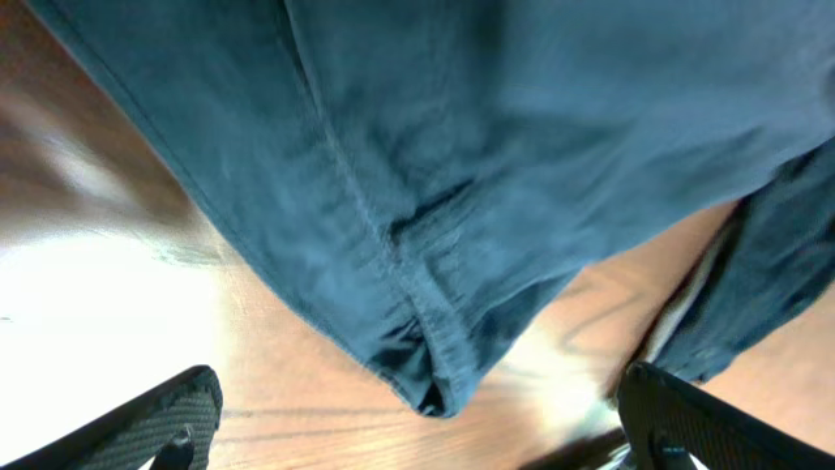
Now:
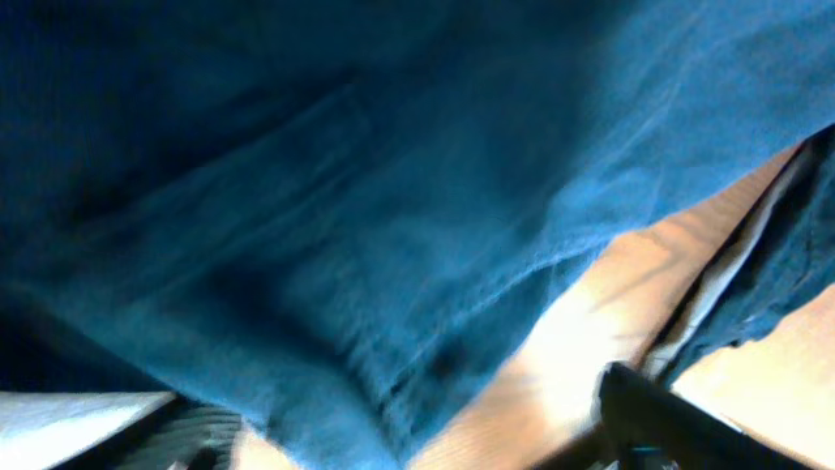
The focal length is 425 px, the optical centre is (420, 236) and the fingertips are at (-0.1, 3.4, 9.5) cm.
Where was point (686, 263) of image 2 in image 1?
[646, 301]
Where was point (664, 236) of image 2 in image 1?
[627, 279]
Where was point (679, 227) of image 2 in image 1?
[638, 273]
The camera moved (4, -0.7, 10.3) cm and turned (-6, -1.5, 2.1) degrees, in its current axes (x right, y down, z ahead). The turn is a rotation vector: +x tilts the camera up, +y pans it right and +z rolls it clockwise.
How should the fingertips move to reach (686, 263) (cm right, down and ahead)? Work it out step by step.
Same point in image 1: (646, 301)
Lens distortion: small, but there's too little parallax to triangulate reliably
Depth by eye ~ 28.7 cm
Right of the camera ~ 18.2 cm
Down from the camera ~ 1.8 cm
From the fingertips = (right, down, depth) - fingertips = (18.2, 1.8, 28.7) - (-0.1, 3.4, 9.5) = (18.3, -1.6, 19.2) cm
Is that point where the fingertips would close? no
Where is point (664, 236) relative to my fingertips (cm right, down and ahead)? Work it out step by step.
Same point in image 1: (627, 279)
Lens distortion: small, but there's too little parallax to triangulate reliably
Depth by eye ~ 22.7 cm
Right of the camera ~ 13.2 cm
Down from the camera ~ 0.0 cm
From the fingertips = (right, down, depth) - fingertips = (13.2, 0.0, 22.7) - (-0.1, 3.4, 9.5) = (13.3, -3.4, 13.2) cm
Is that point where the fingertips would close? no
